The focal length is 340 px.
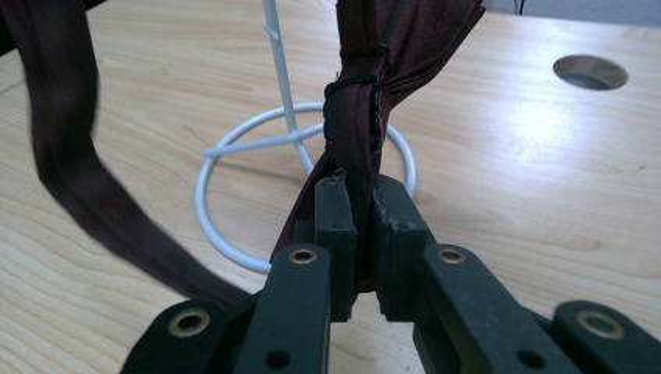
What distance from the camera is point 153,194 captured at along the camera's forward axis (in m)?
0.215

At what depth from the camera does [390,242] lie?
0.076 m

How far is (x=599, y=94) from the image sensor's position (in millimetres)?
237

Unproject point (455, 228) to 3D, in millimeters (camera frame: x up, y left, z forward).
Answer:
(-22, -68, 180)

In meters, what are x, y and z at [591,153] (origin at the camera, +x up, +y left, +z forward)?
(0.021, -0.160, 0.204)

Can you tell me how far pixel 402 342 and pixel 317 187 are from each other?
89 millimetres

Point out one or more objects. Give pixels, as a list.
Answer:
- bow tie (367,94)

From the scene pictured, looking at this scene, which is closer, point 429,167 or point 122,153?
point 429,167

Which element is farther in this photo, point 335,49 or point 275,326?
point 335,49

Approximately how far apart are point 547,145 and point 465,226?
3.36 inches

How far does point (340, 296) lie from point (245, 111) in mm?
210

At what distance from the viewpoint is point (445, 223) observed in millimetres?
182

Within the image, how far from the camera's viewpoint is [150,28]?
1.228ft

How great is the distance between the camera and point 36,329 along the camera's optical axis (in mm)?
166

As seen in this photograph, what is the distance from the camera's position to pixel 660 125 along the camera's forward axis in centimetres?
21.3

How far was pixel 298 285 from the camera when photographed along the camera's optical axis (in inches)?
2.47

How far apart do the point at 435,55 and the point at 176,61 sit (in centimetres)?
28.4

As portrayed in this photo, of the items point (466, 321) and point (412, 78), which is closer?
point (466, 321)
